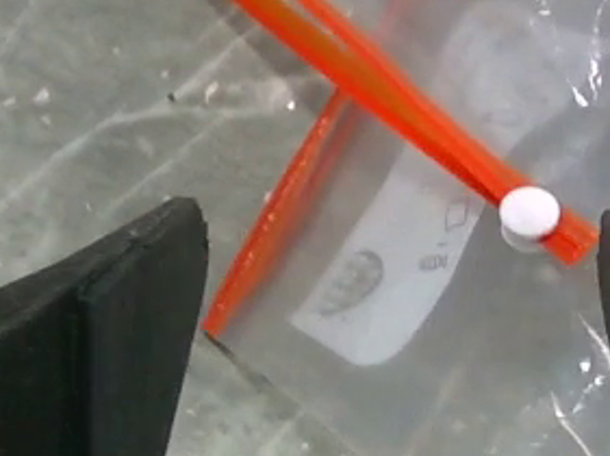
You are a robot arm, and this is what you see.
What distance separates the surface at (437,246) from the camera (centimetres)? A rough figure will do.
Around 30 cm
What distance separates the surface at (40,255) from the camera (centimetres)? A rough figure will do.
Around 34 cm
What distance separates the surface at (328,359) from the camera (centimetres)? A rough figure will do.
Around 31 cm
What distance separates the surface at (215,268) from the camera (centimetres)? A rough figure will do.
Around 32 cm
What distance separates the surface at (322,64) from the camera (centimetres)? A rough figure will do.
Around 29 cm
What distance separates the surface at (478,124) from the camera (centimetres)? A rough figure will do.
Around 31 cm
